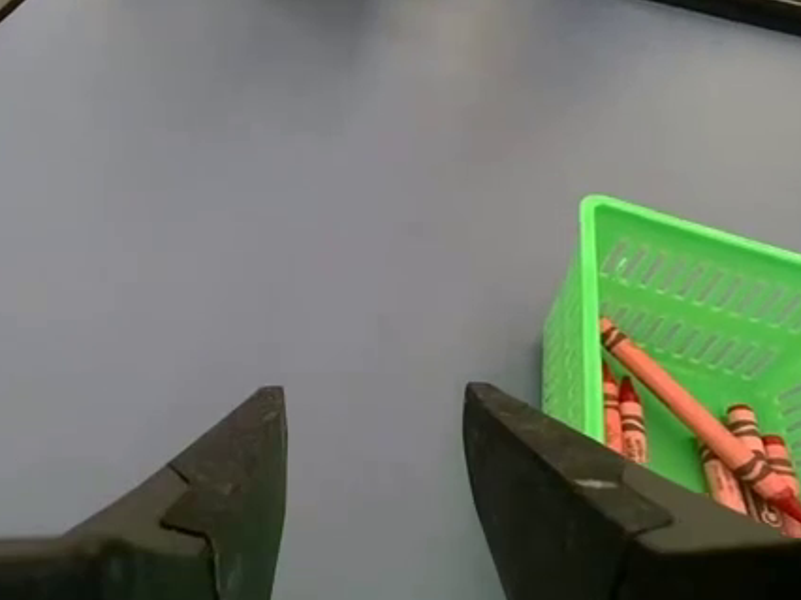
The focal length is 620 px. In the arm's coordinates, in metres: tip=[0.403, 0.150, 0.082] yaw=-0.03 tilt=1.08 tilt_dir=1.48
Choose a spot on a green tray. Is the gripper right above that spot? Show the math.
Green tray: pixel (779, 330)
Where the gripper would land: (313, 581)
Error right in the image ≈ 0.165 m
Error up in the image ≈ 0.084 m
Image right, in the arm's axes = (cos(yaw), sin(yaw)) = (cos(-0.03), sin(-0.03)) = (1.000, -0.030)
Image up, in the arm's axes = (-sin(yaw), cos(yaw)) = (0.030, 1.000)
Move = error right · image right + error up · image up = 0.165 · (1.000, -0.030) + 0.084 · (0.030, 1.000) = (0.168, 0.079) m
Target = tip + move = (0.403, 0.150) + (0.168, 0.079) = (0.571, 0.229) m
Distance to move = √(0.168² + 0.079²) = 0.186 m
Lined up (within 0.02 m)? 0.186 ≥ 0.02, so no
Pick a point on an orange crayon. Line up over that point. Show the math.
Orange crayon: pixel (741, 459)
Where the gripper would land: (313, 581)
Error right in the image ≈ 0.138 m
Error up in the image ≈ 0.038 m
Image right, in the arm's axes = (cos(yaw), sin(yaw)) = (cos(-0.03), sin(-0.03)) = (1.000, -0.030)
Image up, in the arm's axes = (-sin(yaw), cos(yaw)) = (0.030, 1.000)
Move = error right · image right + error up · image up = 0.138 · (1.000, -0.030) + 0.038 · (0.030, 1.000) = (0.139, 0.034) m
Target = tip + move = (0.403, 0.150) + (0.139, 0.034) = (0.542, 0.184) m
Distance to move = √(0.139² + 0.034²) = 0.143 m
Lined up before moving (within 0.02 m)? 0.143 ≥ 0.02, so no
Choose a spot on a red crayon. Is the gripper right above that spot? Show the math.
Red crayon: pixel (775, 444)
Where the gripper would land: (313, 581)
Error right in the image ≈ 0.162 m
Error up in the image ≈ 0.050 m
Image right, in the arm's axes = (cos(yaw), sin(yaw)) = (cos(-0.03), sin(-0.03)) = (1.000, -0.030)
Image up, in the arm's axes = (-sin(yaw), cos(yaw)) = (0.030, 1.000)
Move = error right · image right + error up · image up = 0.162 · (1.000, -0.030) + 0.050 · (0.030, 1.000) = (0.164, 0.045) m
Target = tip + move = (0.403, 0.150) + (0.164, 0.045) = (0.567, 0.195) m
Distance to move = √(0.164² + 0.045²) = 0.170 m
Lined up (within 0.02 m)? 0.170 ≥ 0.02, so no
